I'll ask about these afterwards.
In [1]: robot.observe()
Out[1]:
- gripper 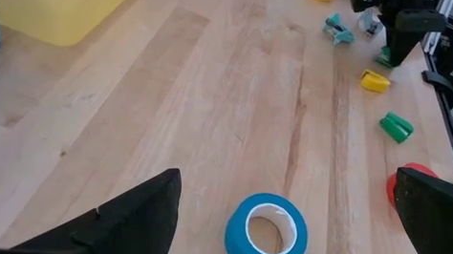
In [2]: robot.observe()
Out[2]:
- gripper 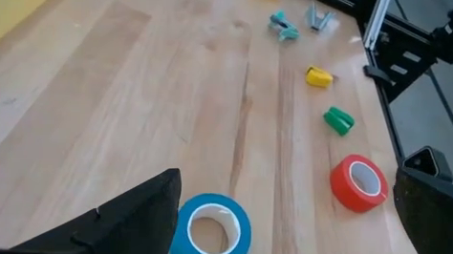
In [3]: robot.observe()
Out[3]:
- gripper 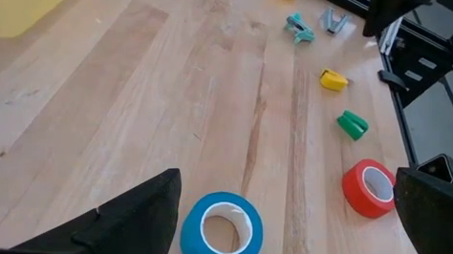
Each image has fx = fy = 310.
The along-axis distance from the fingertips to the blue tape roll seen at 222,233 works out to 11.4cm.
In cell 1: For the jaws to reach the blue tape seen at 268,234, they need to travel 0.0cm left, 12.0cm down and 11.5cm forward.
